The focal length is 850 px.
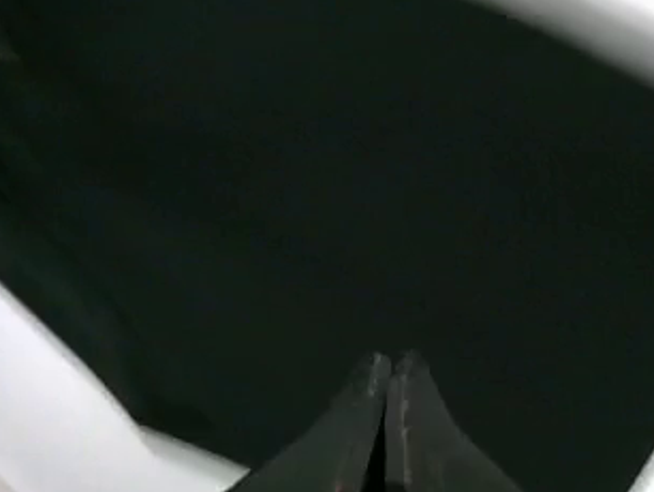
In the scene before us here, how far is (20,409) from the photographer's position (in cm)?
49.0

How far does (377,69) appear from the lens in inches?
17.38

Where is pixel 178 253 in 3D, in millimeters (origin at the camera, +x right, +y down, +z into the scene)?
(-78, 4, 462)

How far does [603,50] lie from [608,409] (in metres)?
0.18

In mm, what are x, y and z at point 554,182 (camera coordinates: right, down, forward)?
(110, -30, 398)

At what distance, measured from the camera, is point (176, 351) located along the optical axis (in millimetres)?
455

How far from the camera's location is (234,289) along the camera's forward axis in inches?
17.57

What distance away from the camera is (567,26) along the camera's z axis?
41.7 centimetres

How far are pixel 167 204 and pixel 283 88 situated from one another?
88mm

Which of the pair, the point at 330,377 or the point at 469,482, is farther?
the point at 330,377

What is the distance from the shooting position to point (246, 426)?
17.09 inches

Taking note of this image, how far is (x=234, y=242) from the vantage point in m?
0.45

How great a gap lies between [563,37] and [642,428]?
0.20 m

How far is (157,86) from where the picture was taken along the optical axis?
48.9 cm

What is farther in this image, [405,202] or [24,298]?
[24,298]

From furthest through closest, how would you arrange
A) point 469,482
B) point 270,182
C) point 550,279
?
point 270,182
point 550,279
point 469,482

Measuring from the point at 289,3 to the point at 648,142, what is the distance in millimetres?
207

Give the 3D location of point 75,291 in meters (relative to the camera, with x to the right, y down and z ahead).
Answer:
(-0.138, 0.026, 0.487)

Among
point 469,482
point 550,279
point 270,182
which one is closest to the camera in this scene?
point 469,482

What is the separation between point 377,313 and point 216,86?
0.515 ft

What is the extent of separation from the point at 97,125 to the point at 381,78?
169 millimetres

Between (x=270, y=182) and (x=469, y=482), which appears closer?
(x=469, y=482)

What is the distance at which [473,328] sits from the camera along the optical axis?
0.40 meters
